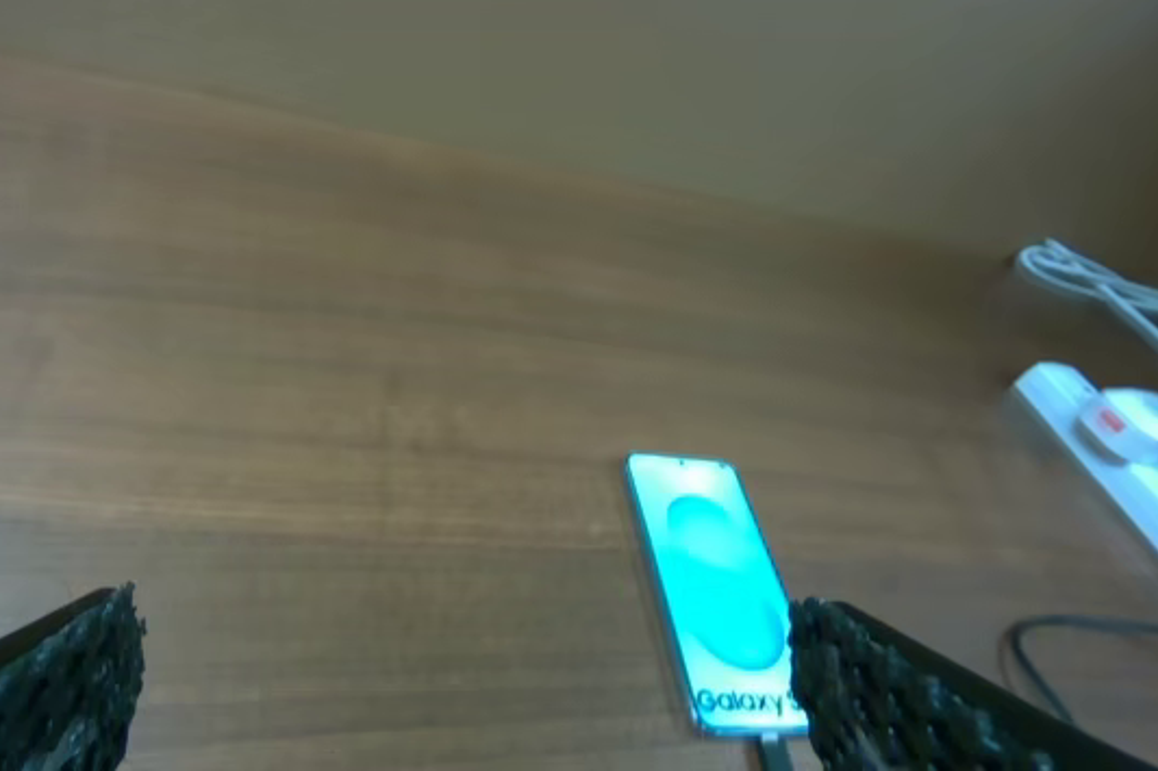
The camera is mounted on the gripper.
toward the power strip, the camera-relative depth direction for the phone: farther
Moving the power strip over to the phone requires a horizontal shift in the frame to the left.
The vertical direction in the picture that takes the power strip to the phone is down.
